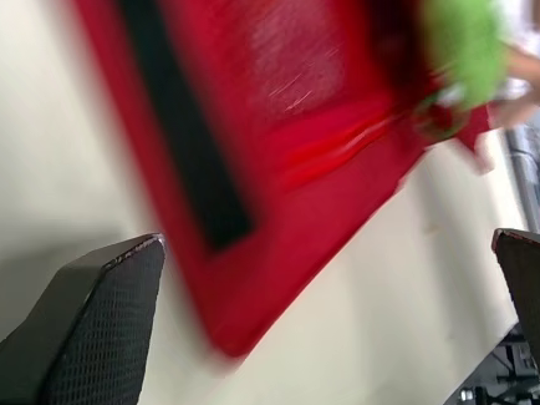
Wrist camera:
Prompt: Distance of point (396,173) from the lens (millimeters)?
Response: 252 millimeters

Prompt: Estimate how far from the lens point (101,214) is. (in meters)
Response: 0.104 meters

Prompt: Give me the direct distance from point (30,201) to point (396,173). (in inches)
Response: 7.7 inches

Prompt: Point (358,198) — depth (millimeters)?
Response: 207 millimeters

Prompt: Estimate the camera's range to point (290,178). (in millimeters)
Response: 162 millimeters

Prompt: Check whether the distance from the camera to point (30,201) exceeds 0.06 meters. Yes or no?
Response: Yes

